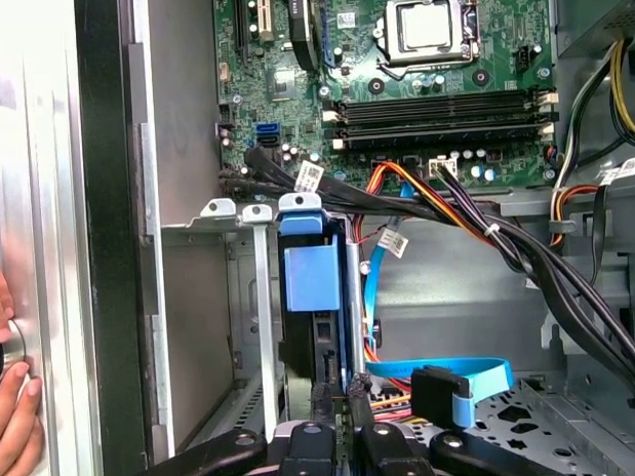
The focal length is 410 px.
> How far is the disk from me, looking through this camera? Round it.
~16 cm
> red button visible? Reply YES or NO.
NO
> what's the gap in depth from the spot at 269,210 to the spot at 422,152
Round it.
~13 cm
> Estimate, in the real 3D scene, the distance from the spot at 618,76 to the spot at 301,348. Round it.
~27 cm
